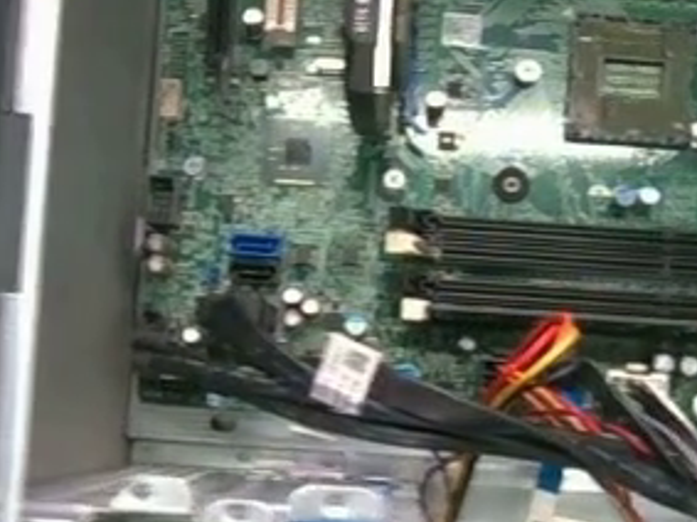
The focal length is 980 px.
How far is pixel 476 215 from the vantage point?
0.33m

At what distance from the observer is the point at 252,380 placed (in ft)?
0.87

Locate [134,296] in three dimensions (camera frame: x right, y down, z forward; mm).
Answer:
(-69, 12, 322)

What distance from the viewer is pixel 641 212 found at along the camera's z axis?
1.058 ft

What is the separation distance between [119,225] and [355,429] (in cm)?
9.8

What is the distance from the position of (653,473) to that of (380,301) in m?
0.11

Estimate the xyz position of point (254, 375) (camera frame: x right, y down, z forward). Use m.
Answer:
(-0.025, 0.031, 0.267)

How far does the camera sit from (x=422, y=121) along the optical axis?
13.02 inches

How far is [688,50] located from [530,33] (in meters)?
0.05

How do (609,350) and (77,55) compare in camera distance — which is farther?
(609,350)

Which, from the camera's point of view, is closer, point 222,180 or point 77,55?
point 77,55

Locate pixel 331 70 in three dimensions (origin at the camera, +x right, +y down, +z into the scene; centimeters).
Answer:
(-0.5, -6.2, 33.4)

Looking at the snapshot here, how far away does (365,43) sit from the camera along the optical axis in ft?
0.87

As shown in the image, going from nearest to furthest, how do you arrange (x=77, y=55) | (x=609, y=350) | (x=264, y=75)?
(x=77, y=55), (x=609, y=350), (x=264, y=75)

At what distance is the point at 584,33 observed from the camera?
33.2 cm

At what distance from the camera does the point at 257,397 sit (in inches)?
10.42

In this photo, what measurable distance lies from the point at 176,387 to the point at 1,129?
155mm

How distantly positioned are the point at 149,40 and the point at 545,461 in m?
0.19

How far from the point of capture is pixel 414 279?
310 millimetres

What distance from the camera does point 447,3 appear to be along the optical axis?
1.108 ft

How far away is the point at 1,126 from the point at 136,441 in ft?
0.58

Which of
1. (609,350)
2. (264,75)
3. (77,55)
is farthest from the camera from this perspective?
(264,75)
